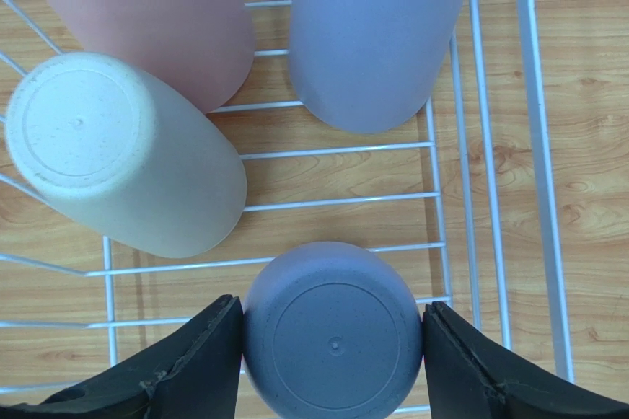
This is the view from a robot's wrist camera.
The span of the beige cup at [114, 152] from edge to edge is 62 mm.
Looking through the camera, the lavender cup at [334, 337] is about 136 mm away.
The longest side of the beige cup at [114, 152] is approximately 115 mm.
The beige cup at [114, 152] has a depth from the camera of 156 mm.
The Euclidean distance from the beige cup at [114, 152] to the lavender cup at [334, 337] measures 97 mm.
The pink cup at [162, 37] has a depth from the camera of 195 mm.
